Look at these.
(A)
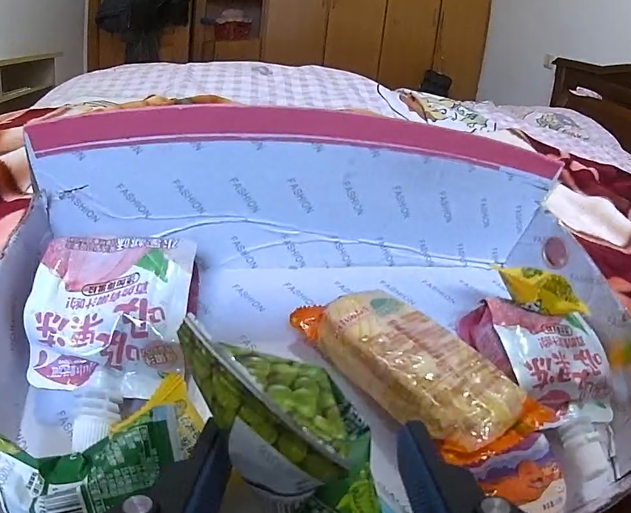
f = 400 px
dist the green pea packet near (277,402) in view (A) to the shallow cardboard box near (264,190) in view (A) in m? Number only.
0.122
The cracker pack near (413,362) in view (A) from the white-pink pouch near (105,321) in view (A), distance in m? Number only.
0.116
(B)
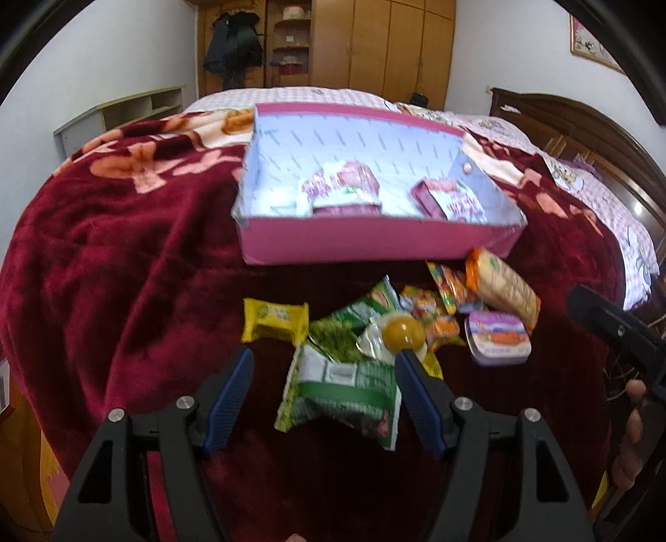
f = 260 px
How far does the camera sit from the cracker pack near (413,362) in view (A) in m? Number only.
0.138
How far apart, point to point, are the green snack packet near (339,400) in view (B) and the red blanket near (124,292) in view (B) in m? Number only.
0.176
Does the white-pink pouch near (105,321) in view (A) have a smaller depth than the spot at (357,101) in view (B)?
yes
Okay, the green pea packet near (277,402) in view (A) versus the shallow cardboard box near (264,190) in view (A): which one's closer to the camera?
green pea packet
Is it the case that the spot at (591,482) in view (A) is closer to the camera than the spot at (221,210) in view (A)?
yes
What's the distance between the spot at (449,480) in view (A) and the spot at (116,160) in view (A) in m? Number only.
0.174
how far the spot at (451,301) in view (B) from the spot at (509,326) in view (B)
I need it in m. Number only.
0.060
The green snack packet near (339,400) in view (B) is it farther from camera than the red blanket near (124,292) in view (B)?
no
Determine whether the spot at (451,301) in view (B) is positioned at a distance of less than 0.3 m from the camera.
yes
